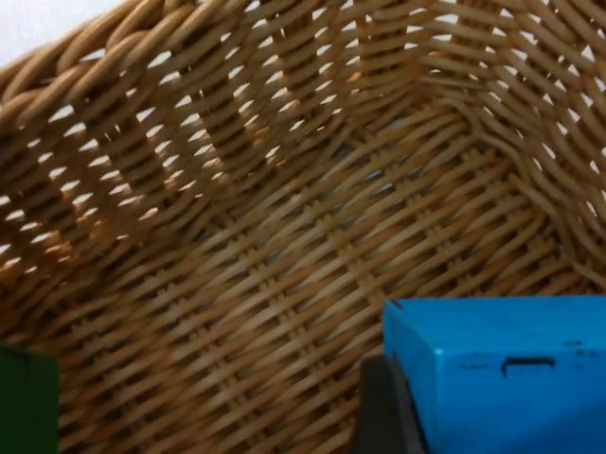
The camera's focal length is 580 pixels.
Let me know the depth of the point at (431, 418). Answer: 89 millimeters
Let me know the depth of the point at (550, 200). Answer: 173 millimeters
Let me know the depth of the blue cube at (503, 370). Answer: 88 millimeters
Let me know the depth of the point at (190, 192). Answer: 170 millimeters
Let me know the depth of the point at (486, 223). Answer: 173 millimeters
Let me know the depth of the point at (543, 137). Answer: 169 millimeters
